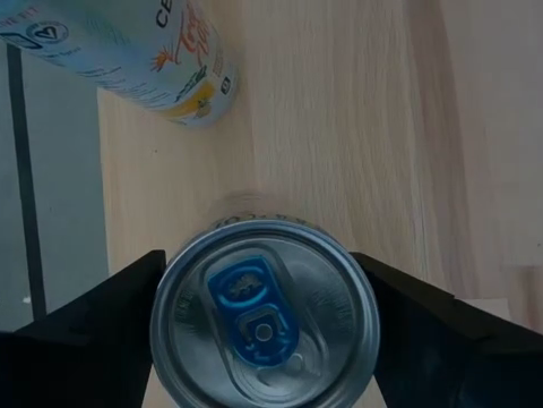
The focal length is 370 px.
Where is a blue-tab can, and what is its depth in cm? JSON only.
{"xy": [266, 326], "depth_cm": 8.3}
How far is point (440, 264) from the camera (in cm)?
32.0
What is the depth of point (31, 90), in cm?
150.4
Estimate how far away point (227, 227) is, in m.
0.082
